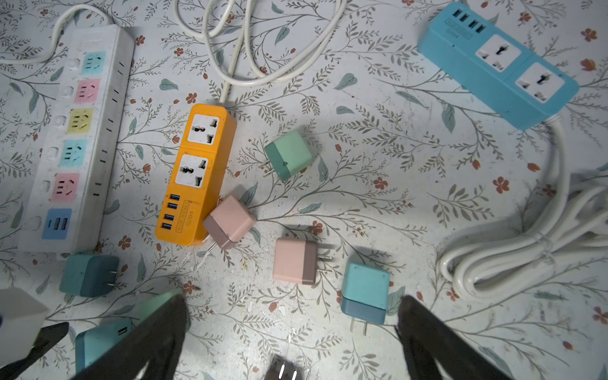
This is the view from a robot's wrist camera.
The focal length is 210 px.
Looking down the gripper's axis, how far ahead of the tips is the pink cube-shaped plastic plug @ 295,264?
10.1cm
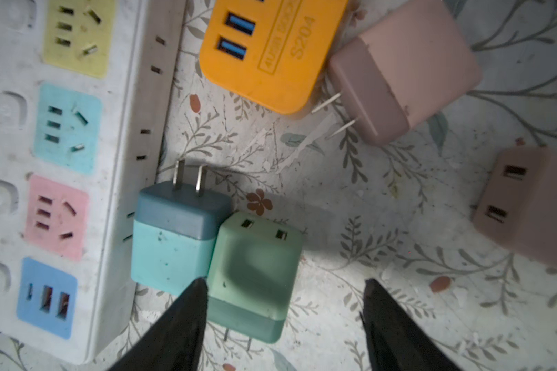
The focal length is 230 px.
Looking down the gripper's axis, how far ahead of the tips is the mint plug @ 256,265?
1.3cm
